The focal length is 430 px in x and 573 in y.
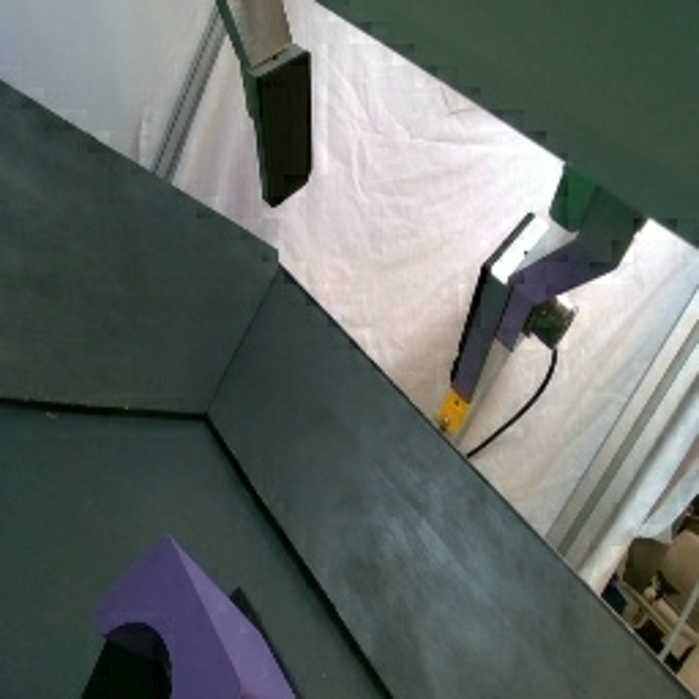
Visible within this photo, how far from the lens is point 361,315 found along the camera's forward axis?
682 mm

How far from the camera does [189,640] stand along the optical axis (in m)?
0.16

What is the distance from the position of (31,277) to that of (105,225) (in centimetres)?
8.3

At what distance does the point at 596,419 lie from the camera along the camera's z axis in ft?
1.71

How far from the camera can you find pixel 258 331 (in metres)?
0.59

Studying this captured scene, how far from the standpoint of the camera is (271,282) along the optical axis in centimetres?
64.6

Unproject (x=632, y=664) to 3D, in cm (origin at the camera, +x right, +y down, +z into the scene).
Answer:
(26.7, 21.6, 39.0)

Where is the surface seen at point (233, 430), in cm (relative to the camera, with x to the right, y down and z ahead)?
(-12.9, 6.9, 50.9)

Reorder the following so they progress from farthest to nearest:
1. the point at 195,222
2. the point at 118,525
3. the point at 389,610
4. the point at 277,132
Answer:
1. the point at 195,222
2. the point at 389,610
3. the point at 118,525
4. the point at 277,132

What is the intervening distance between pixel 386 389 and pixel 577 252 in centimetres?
45.2

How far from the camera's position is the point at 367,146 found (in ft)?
2.38

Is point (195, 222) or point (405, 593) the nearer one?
point (405, 593)

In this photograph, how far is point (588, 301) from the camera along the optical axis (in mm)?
543

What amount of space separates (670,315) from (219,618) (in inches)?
21.75

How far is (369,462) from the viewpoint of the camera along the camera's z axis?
1.610 ft

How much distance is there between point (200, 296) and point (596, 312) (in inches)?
19.56

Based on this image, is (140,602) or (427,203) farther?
(427,203)

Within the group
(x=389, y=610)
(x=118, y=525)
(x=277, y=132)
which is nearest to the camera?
(x=277, y=132)

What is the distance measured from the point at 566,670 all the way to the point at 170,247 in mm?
521

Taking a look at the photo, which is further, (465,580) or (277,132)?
(465,580)

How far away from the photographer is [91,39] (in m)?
0.81

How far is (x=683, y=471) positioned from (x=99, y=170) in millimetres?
666

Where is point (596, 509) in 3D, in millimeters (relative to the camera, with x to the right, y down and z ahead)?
(289, 134, 481)
